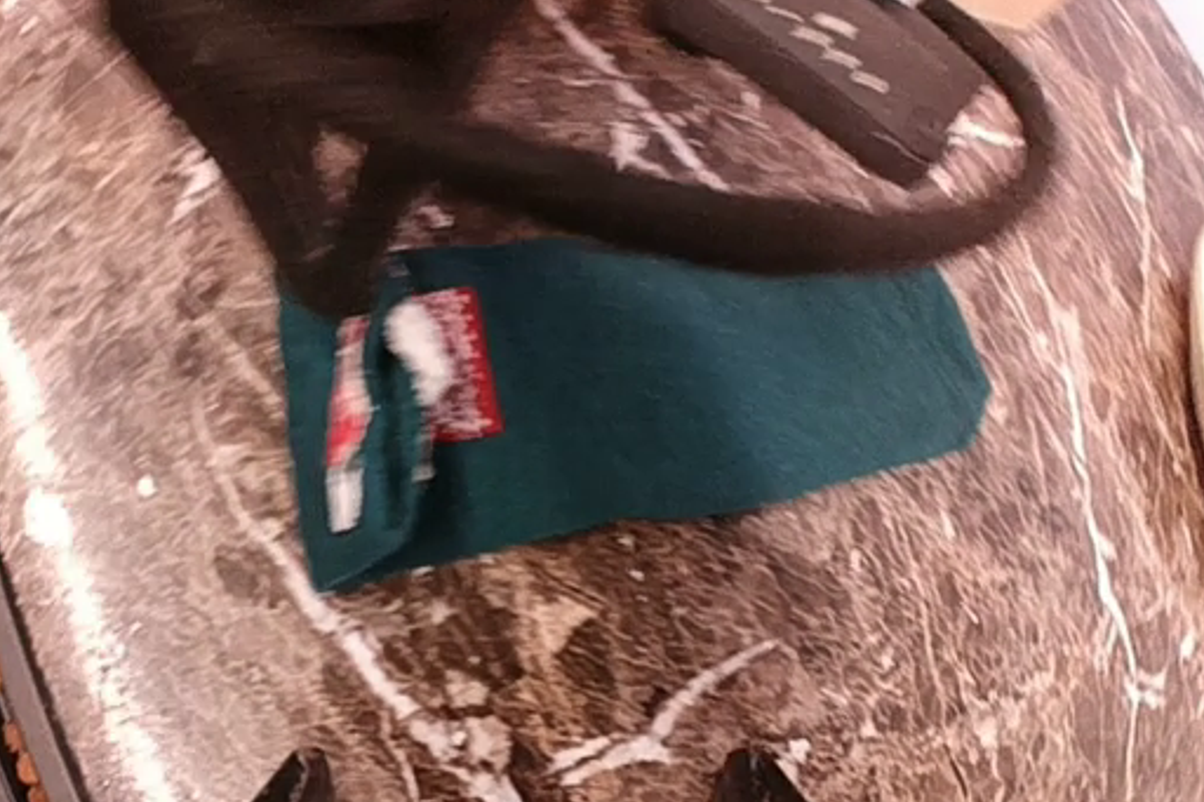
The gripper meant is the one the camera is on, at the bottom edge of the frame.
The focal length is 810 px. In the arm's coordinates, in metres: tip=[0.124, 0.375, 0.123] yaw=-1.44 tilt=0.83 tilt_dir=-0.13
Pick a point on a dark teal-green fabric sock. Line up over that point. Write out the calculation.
Dark teal-green fabric sock: at (607, 384)
Where the gripper would land: (404, 720)
Offset right in the picture: about 0.048 m
Offset up in the picture: about 0.084 m
Picture right, in the arm's axes = (cos(yaw), sin(yaw)) = (cos(-1.44), sin(-1.44)) = (0.130, -0.991)
Picture up, in the arm's axes = (-sin(yaw), cos(yaw)) = (0.991, 0.130)
Move = offset right * picture right + offset up * picture up = 0.048 * (0.130, -0.991) + 0.084 * (0.991, 0.130) = (0.089, -0.037) m
Target = tip + move = (0.124, 0.375) + (0.089, -0.037) = (0.213, 0.338) m
Distance to move = sqrt(0.089^2 + (-0.037)^2) = 0.096 m
Lined up before the move (within 0.02 m)? 0.096 >= 0.02, so no
